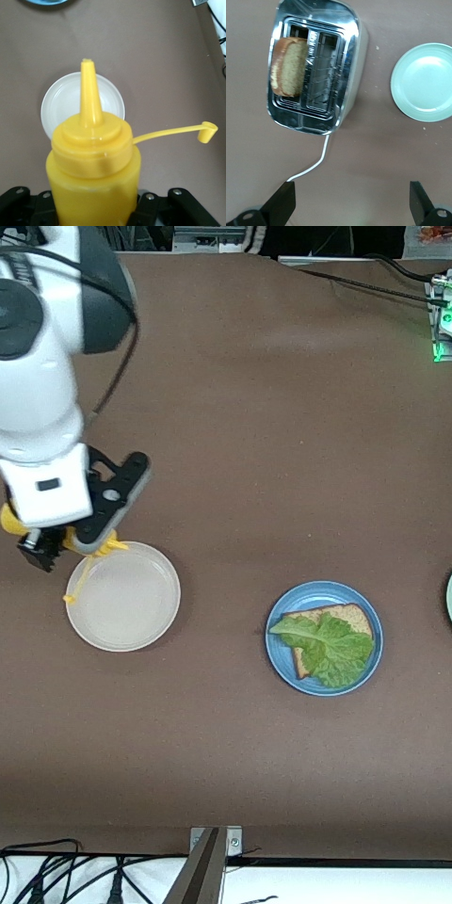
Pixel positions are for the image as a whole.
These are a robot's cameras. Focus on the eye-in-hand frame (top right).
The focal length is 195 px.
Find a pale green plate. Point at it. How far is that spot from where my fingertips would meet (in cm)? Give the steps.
Where the fingertips would meet: pixel (353, 185), depth ≈ 16.4 cm
Pale green plate: pixel (432, 82), depth ≈ 50.7 cm
Forward = object depth - fingertip depth = 50.7 - 16.4 = 34.3 cm
Right of the fingertips ≈ 18.5 cm
Down from the fingertips ≈ -13.9 cm
Distance = sqrt(forward^2 + right^2 + down^2) = sqrt(34.3^2 + 18.5^2 + (-13.9)^2) = 41.4 cm
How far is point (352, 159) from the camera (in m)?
0.59
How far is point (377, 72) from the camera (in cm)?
51.8
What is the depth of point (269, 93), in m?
0.36
